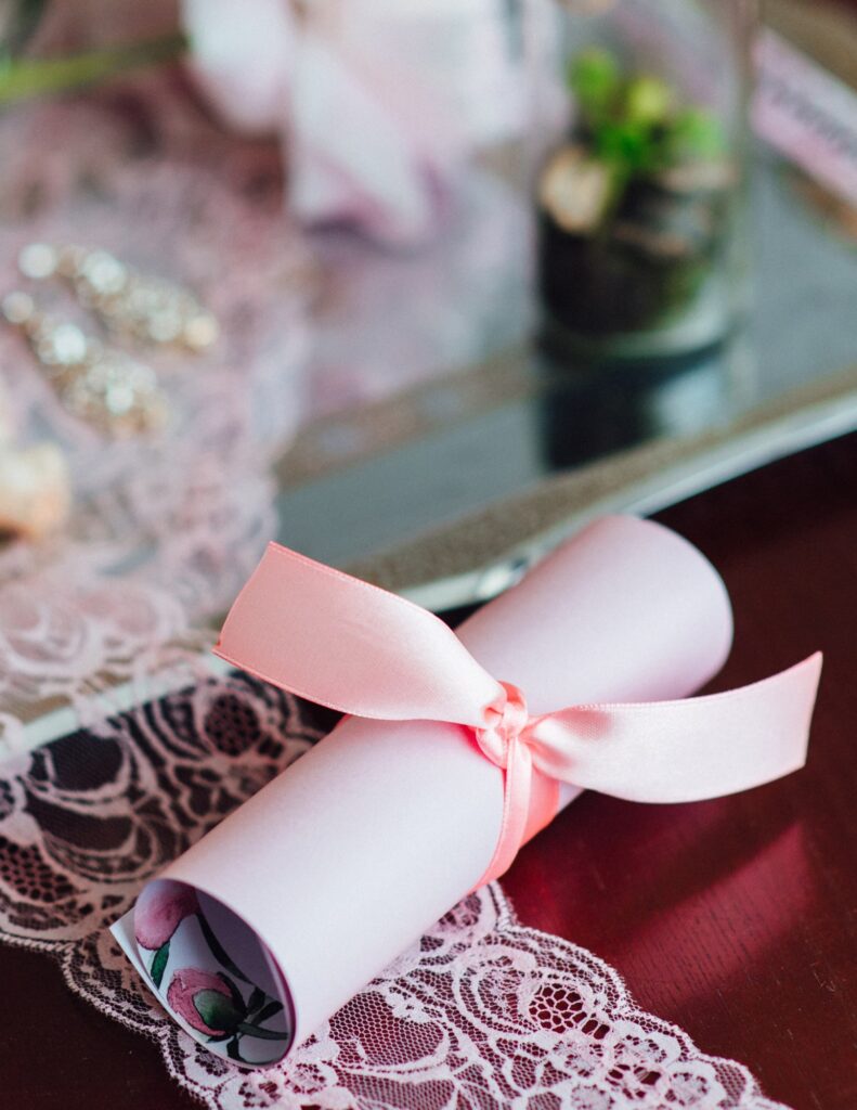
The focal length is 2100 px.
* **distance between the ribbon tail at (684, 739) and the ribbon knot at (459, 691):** 0.051 metres
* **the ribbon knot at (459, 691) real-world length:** 0.123 metres
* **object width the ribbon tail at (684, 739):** 0.021 metres
